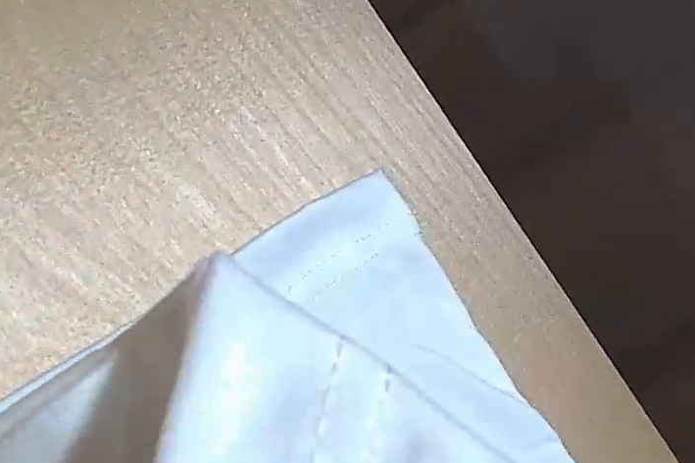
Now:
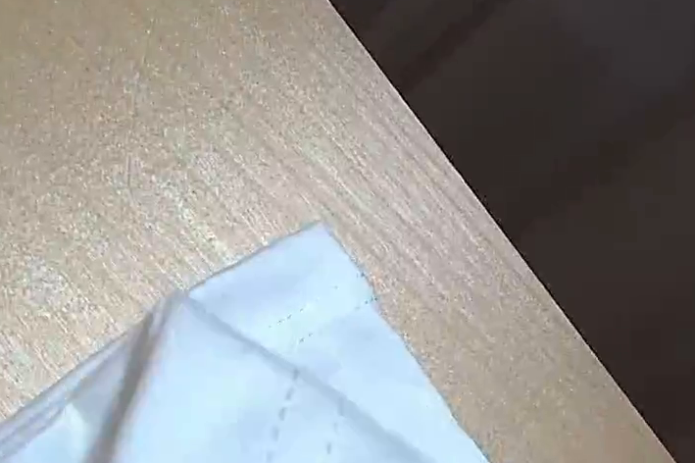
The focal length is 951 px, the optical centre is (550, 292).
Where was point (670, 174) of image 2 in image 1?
[576, 182]
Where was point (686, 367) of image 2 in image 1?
hidden
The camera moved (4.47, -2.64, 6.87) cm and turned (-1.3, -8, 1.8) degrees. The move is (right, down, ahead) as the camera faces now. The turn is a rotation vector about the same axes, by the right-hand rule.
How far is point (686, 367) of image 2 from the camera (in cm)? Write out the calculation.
In image 1: hidden, so can't triangulate
Depth ≈ 98.2 cm
